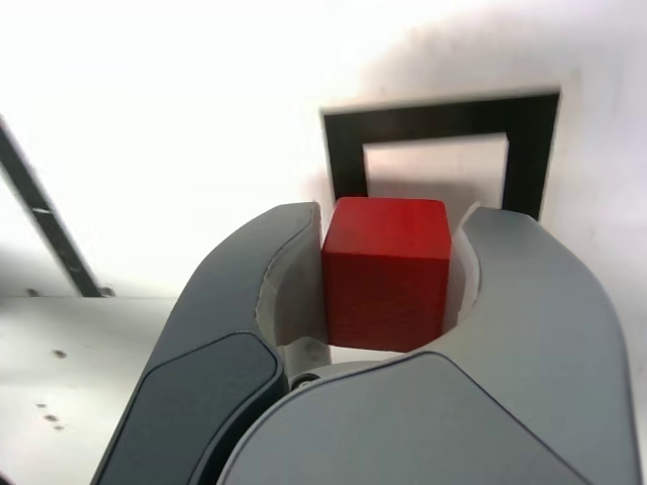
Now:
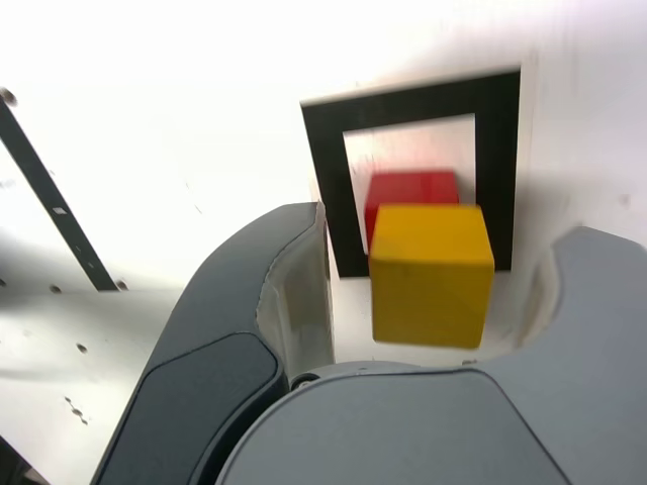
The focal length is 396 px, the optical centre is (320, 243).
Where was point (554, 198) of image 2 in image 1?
[579, 223]
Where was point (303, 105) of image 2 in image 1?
[325, 114]
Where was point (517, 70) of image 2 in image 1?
[555, 91]
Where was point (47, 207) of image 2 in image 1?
[27, 206]
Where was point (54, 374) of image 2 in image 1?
[27, 379]
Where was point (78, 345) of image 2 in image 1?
[55, 350]
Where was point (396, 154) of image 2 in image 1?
[419, 170]
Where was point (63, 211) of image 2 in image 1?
[46, 211]
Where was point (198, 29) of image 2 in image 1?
[212, 24]
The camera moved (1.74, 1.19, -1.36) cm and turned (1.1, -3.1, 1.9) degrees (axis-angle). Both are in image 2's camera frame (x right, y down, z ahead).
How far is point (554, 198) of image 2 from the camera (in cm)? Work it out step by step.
Match in image 1: (579, 223)
Lens distortion: small
Corrected for the turn = (579, 223) rotated by (-1.1, 3.1, -1.9) degrees = (610, 221)
Parallax in x = 610 - 554 = 56 px
Pixels from centre = 610 - 320 = 290 px
Depth = (focal length * move right - pixels from centre * move ahead) / parallax = (396 * 1.74 - 290 * (-1.36)) / 56 = (689.04 - (-394.4)) / 56 = 1083.44 / 56 = 19.3 cm
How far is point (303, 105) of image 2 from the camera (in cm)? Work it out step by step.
Match in image 1: (325, 114)
Lens distortion: small
Corrected for the turn = (325, 114) rotated by (-1.1, 3.1, -1.9) degrees = (342, 122)
Parallax in x = 342 - 303 = 39 px
Pixels from centre = 342 - 320 = 22 px
Depth = (focal length * move right - pixels from centre * move ahead) / parallax = (396 * 1.74 - 22 * (-1.36)) / 39 = (689.04 - (-29.92)) / 39 = 718.96 / 39 = 18.4 cm
